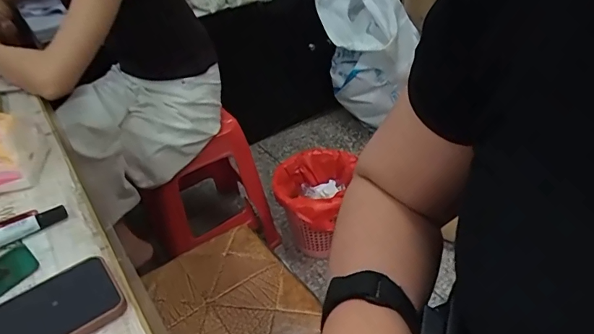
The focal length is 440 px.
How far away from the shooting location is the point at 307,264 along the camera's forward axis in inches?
54.47

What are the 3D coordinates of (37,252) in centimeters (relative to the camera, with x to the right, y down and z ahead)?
(-26.3, 8.7, 44.9)

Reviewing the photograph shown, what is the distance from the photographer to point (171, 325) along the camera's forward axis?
31.22 inches

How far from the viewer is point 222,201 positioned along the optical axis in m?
1.623

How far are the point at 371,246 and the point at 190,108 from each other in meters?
0.806

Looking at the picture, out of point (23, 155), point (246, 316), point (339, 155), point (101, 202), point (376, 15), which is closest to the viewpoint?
point (23, 155)

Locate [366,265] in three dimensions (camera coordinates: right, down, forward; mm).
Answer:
(55, 77, 347)

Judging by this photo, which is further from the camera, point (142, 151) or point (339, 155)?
point (339, 155)

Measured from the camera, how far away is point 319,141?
1856 mm

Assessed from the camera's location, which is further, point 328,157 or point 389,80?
point 389,80

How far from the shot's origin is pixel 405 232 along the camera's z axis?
35.5 centimetres

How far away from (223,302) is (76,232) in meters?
0.409

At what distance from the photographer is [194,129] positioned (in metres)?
1.084

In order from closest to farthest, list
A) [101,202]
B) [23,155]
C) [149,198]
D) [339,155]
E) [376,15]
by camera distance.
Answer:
1. [23,155]
2. [101,202]
3. [149,198]
4. [339,155]
5. [376,15]

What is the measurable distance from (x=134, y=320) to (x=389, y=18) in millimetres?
1480

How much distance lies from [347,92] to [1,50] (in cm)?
117.4

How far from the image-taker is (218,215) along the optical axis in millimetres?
1637

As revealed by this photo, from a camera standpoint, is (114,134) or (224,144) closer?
(114,134)

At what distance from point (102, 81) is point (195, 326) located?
0.656 meters

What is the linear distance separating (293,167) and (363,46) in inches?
22.22

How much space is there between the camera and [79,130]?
92.8cm

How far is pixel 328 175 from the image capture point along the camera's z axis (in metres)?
1.391

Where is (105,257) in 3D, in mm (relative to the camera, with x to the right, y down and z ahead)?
(-189, 90, 438)
